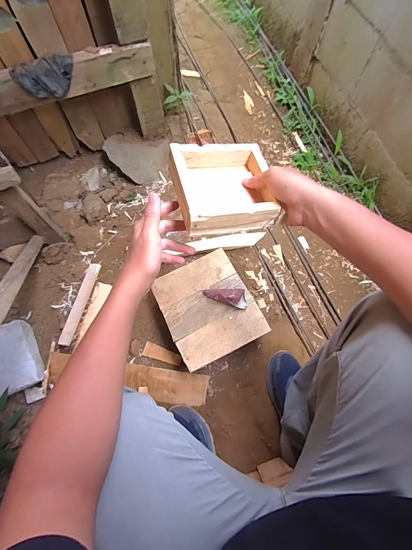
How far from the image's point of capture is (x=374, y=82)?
953 millimetres

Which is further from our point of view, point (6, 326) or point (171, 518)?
point (6, 326)

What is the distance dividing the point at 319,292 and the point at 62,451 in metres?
0.83

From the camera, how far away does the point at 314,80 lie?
122.3 cm

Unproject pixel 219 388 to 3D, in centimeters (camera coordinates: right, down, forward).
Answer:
(3.7, 30.9, 73.6)

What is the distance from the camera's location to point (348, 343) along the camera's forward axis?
0.40 meters

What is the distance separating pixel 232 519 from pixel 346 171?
3.874 ft

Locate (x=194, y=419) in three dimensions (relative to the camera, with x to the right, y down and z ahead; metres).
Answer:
(-0.030, 0.388, 0.721)

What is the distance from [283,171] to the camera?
0.40 meters

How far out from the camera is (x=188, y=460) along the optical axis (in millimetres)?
386

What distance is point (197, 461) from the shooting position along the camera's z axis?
1.303ft

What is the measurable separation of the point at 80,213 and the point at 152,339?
575 mm

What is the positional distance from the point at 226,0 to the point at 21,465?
2.27m

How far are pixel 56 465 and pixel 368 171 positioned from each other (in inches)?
47.79

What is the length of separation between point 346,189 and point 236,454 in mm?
1014

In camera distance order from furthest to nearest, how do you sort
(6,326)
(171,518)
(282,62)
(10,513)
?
(282,62) > (6,326) > (171,518) > (10,513)

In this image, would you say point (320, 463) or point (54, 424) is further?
point (320, 463)

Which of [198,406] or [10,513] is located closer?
[10,513]

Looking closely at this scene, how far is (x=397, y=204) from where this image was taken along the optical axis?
3.098ft

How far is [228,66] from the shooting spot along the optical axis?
145.3cm

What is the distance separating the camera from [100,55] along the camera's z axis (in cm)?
84.3

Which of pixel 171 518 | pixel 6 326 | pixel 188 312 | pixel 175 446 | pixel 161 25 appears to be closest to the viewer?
pixel 171 518

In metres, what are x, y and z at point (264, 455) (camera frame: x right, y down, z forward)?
(0.143, 0.443, 0.656)
